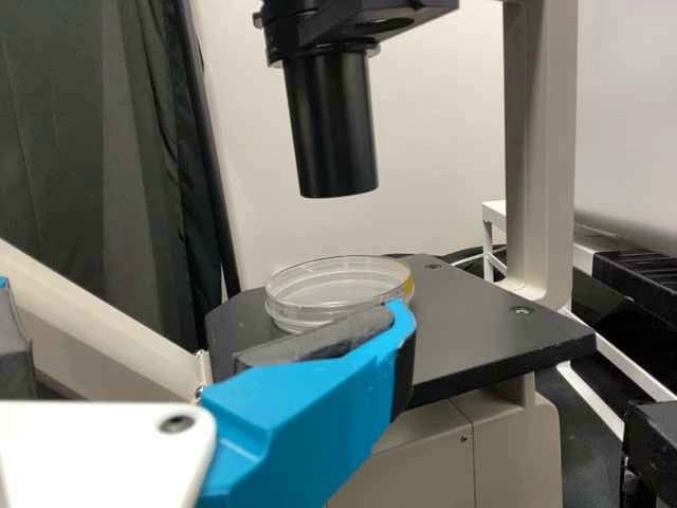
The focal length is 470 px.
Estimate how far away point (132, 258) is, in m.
0.854
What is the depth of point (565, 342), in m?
0.233
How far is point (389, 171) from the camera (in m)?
1.129
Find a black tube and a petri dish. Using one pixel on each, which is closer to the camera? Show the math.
Black tube: pixel (328, 84), depth ≈ 22.9 cm
Petri dish: pixel (318, 291), depth ≈ 28.9 cm
Compare the depths: 22.9 < 28.9
Closer: black tube
